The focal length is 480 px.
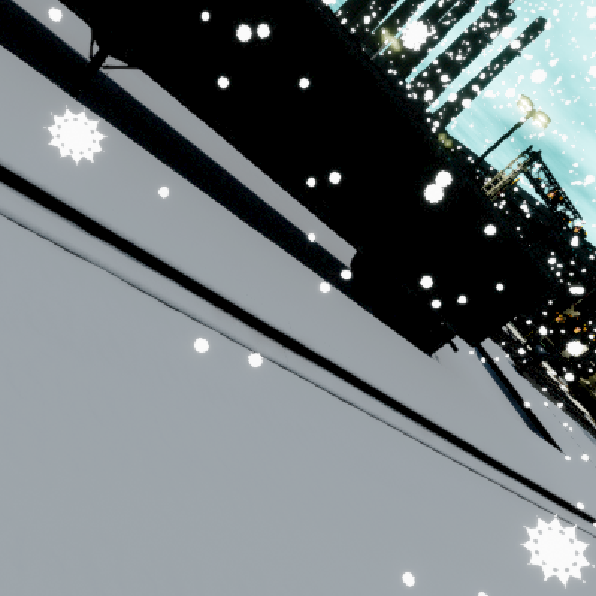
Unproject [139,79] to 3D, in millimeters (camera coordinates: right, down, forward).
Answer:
(-4129, -5667, 11814)

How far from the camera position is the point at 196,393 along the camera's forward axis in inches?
187

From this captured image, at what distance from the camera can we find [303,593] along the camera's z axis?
4099mm

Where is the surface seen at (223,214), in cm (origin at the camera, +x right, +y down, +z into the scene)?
(-131, -146, 810)

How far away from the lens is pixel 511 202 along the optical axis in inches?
2133

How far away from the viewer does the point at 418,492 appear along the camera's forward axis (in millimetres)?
7173

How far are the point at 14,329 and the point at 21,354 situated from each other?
0.78ft

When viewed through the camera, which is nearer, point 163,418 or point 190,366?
point 163,418

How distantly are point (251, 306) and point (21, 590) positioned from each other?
164 inches

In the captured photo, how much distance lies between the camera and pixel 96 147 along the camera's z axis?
4.92 feet

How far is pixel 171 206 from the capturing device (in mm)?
6658

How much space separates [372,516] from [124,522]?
3356 mm

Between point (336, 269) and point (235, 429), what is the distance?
9151mm

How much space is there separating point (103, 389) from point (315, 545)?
96.7 inches

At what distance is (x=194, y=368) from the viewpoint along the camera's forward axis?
5015 millimetres

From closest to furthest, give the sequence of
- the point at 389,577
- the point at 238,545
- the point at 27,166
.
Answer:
the point at 238,545, the point at 27,166, the point at 389,577

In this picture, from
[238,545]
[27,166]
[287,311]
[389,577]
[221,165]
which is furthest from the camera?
[221,165]

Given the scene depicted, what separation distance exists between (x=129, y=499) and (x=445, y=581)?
4.39m

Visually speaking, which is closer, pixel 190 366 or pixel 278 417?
pixel 190 366

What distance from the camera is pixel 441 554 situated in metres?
6.40

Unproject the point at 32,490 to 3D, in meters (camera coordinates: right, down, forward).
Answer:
(-1.65, 1.18, 2.92)

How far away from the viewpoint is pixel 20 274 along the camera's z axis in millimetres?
3984

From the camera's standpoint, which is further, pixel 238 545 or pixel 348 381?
pixel 348 381
